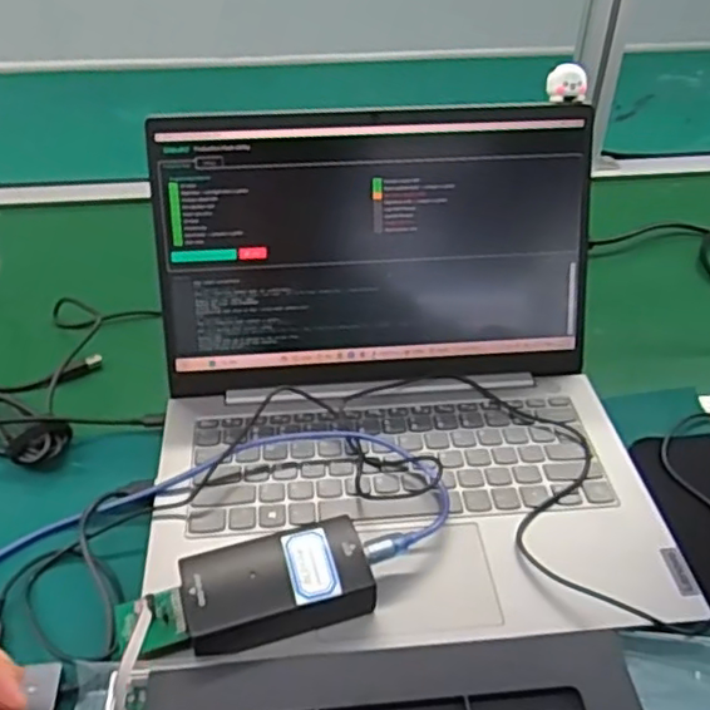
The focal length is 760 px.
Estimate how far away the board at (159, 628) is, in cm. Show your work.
Opposite edges: (115, 631), (184, 617)
Physical size: about 3.7 cm
Size in the image = sqrt((184 - 115)^2 + (631 - 617)^2) = 70 px
Depth = focal length * physical size / size in the image = 760 * 3.7 / 70 = 40.2 cm
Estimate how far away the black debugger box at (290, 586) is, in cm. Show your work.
Opposite edges: (182, 612), (369, 562)
Physical size: about 10.8 cm
Size in the image = sqrt((369 - 182)^2 + (612 - 562)^2) = 194 px
Depth = focal length * physical size / size in the image = 760 * 10.8 / 194 = 42.3 cm
